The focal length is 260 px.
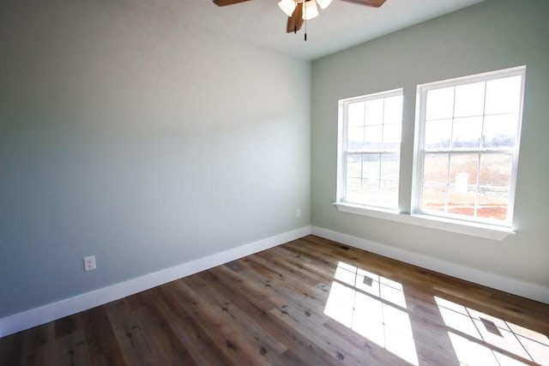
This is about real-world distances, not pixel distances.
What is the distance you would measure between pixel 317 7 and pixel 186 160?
72.4 inches

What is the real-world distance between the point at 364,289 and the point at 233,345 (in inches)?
51.0

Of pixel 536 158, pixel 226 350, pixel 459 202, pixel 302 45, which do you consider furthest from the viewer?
pixel 302 45

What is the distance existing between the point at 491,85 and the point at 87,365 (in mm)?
3796

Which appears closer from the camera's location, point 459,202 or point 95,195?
point 95,195

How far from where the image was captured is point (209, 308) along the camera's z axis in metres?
2.16

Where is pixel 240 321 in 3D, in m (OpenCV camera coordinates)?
(-0.26, 1.07, 1.99)

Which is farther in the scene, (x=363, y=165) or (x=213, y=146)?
(x=363, y=165)

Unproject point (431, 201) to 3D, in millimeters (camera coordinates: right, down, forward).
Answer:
(1700, 204, 2781)

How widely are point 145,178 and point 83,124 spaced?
63 centimetres

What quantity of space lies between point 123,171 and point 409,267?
9.95ft

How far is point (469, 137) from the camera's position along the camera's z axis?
2.48 meters

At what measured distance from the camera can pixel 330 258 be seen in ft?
10.1

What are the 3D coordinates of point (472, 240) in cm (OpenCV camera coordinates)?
(189, 55, 246)

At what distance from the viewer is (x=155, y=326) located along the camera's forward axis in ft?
6.39

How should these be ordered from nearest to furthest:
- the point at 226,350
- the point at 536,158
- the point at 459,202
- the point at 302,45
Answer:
the point at 226,350, the point at 536,158, the point at 459,202, the point at 302,45

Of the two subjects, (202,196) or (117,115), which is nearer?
(117,115)

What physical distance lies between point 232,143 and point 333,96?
1.56 metres

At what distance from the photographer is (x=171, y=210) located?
8.48 ft

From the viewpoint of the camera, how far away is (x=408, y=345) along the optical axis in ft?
5.57

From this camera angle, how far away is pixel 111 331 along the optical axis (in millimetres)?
1894

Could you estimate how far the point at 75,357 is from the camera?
1.65 m

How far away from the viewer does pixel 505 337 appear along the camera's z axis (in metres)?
1.77
